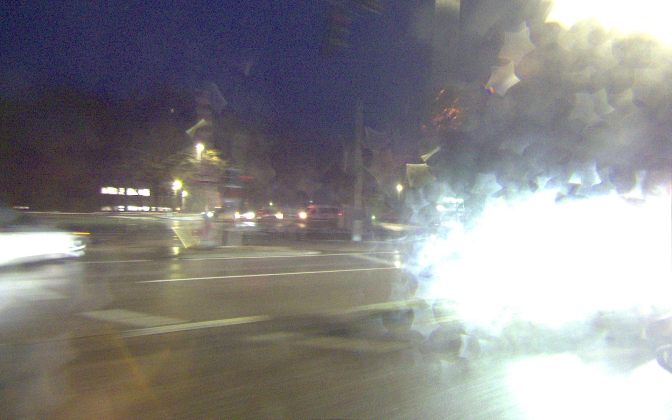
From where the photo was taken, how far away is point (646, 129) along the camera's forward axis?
28.6 ft

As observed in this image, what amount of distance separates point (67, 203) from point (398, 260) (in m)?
47.8

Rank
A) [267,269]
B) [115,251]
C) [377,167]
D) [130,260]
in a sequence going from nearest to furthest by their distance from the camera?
[267,269], [130,260], [115,251], [377,167]

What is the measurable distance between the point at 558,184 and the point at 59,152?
6918 centimetres

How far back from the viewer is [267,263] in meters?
9.85

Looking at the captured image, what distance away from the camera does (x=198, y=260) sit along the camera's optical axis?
476 inches

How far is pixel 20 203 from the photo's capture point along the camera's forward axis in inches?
1516

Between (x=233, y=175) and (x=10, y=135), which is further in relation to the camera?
(x=10, y=135)

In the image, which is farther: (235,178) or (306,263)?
(235,178)

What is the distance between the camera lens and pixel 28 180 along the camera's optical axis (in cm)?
3837

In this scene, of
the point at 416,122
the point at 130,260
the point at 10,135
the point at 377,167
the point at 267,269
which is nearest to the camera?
the point at 416,122

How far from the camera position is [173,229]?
38.9 feet

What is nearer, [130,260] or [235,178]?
[130,260]

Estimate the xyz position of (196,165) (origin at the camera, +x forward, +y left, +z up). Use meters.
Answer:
(12.10, 4.98, 1.60)

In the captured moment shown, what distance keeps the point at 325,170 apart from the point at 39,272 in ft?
177

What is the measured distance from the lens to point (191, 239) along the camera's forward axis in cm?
1210

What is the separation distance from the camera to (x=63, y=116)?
138ft

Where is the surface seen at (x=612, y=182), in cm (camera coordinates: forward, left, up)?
(934, -742, 77)

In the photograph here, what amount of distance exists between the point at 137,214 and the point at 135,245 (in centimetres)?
2489

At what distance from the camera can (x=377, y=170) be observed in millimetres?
19984

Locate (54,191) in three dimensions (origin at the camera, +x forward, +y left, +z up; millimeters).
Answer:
(39586, 32690, 2293)

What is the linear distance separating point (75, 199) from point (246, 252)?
131 feet

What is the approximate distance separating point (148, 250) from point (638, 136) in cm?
1455
